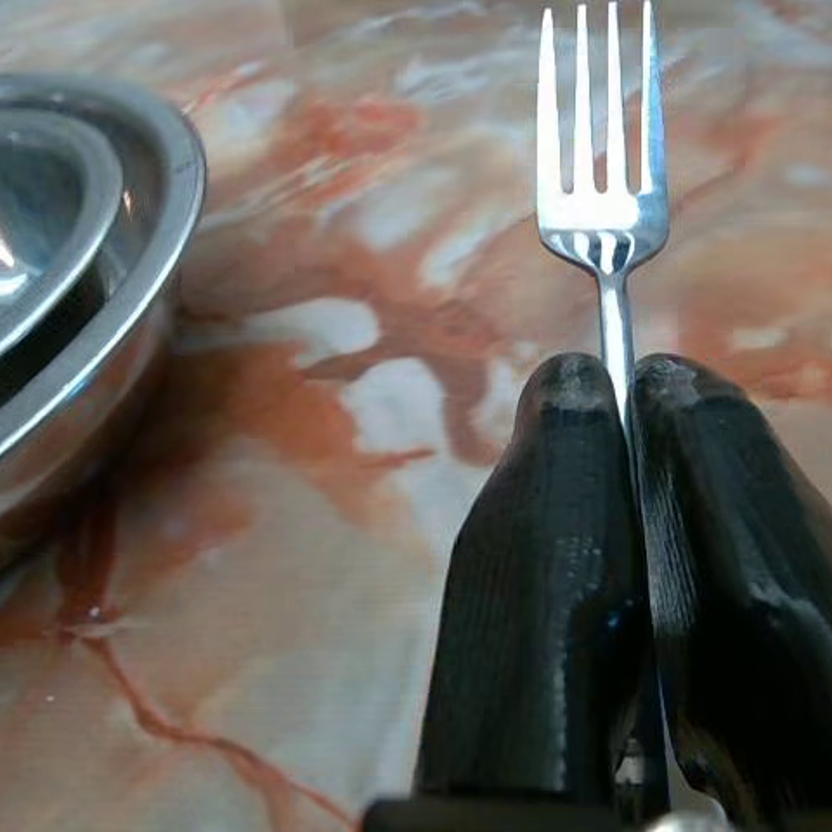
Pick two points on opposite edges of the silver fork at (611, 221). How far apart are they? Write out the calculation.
Actual span: about 2.5 cm
Opposite edges: (539, 225), (667, 218)
Apparent span = sqrt((667 - 539)^2 + (225 - 218)^2) = 128 px
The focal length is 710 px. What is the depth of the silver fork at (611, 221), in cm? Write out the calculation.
Distance from the camera = focal length * actual span / apparent span = 710 * 2.5 / 128 = 13.9 cm
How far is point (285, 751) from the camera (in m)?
0.112
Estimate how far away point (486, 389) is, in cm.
16.0
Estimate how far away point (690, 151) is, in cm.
21.9
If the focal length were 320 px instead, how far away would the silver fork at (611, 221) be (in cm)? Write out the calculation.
Distance from the camera = focal length * actual span / apparent span = 320 * 2.5 / 128 = 6.2 cm
